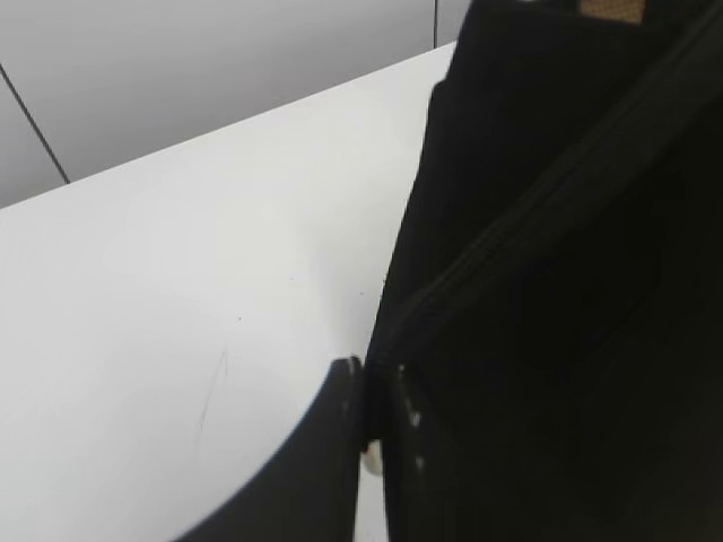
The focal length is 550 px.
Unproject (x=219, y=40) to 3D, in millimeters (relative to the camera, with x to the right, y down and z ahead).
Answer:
(-129, -191, 496)

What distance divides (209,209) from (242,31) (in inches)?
8.19

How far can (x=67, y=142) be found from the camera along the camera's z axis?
483mm

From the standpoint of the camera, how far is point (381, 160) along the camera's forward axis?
0.41m

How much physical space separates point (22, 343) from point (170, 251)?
0.10 m

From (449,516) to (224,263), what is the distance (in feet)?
0.97

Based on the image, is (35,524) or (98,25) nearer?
(35,524)

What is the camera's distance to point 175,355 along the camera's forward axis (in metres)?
0.30

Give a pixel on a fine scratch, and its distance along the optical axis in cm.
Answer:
(214, 384), 28.9 cm

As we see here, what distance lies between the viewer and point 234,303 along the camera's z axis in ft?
1.06

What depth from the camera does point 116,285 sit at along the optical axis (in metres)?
0.34

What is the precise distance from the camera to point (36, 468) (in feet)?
0.88

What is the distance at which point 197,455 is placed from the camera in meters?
0.26

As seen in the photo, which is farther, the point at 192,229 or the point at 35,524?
the point at 192,229

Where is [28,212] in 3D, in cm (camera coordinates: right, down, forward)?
(-23.3, -3.0, 38.8)

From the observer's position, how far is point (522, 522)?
6.7 centimetres

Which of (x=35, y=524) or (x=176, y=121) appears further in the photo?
(x=176, y=121)

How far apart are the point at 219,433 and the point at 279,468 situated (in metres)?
0.21
